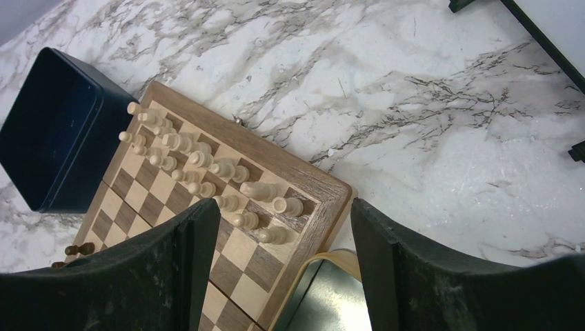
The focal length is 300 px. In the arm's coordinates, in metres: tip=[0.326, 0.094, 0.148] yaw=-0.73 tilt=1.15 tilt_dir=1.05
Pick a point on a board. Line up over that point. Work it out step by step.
Board: at (141, 198)
Going straight down, the gripper lands at: (352, 219)
Gap right in the picture ≈ -0.238 m
Gap up in the picture ≈ 0.030 m
Picture right, in the arm's axes = (cos(yaw), sin(yaw)) = (cos(-0.73), sin(-0.73)) = (0.745, -0.667)
Picture up, in the arm's axes = (-sin(yaw), cos(yaw)) = (0.667, 0.745)
Move = gap right * picture right + gap up * picture up = -0.238 * (0.745, -0.667) + 0.030 * (0.667, 0.745) = (-0.157, 0.181) m
New position = tip + move = (0.326, 0.094) + (-0.157, 0.181) = (0.169, 0.275) m
Distance to move = sqrt((-0.157)^2 + 0.181^2) = 0.240 m
Lined up before the move (within 0.02 m)? 0.240 >= 0.02, so no
